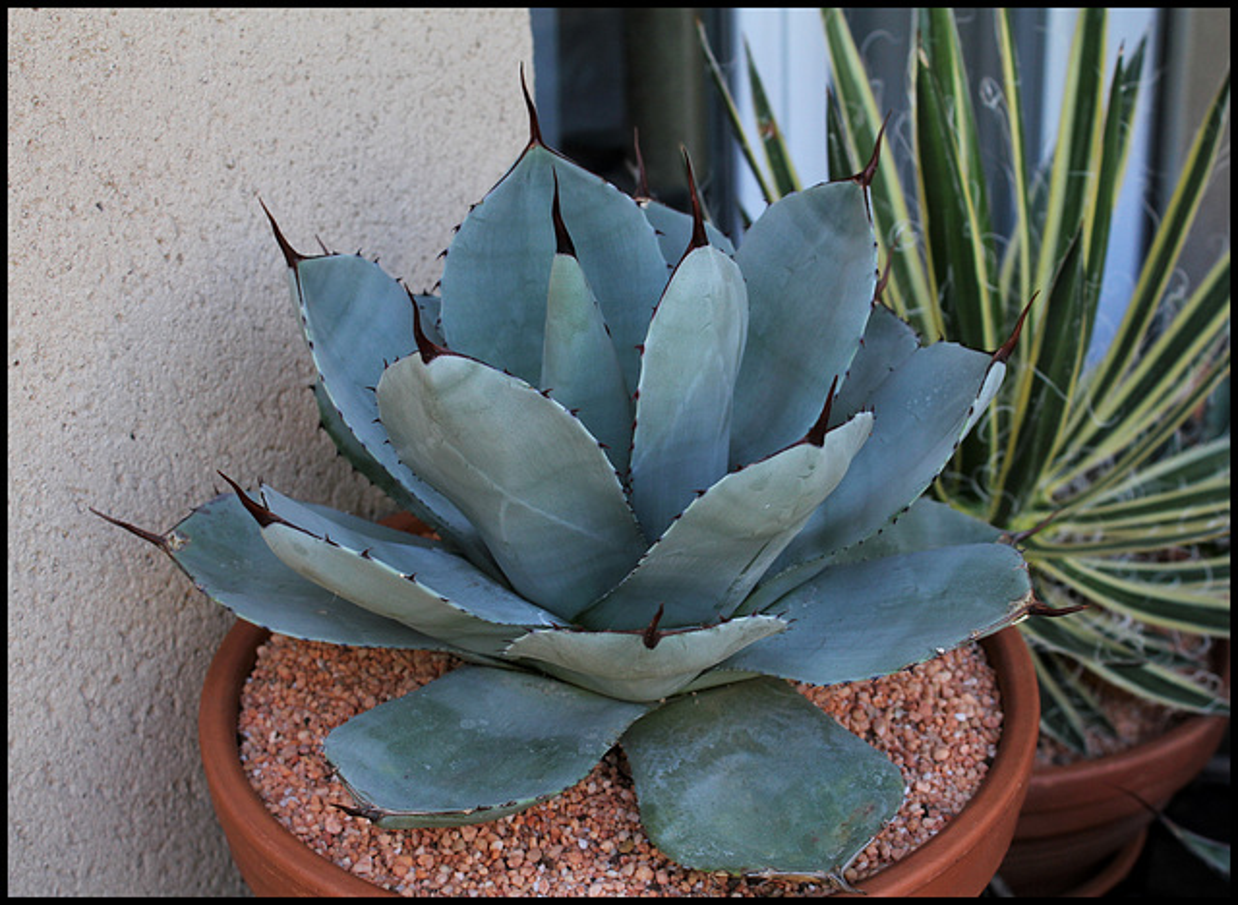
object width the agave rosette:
32.7 cm
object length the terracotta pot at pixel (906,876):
30.2 cm
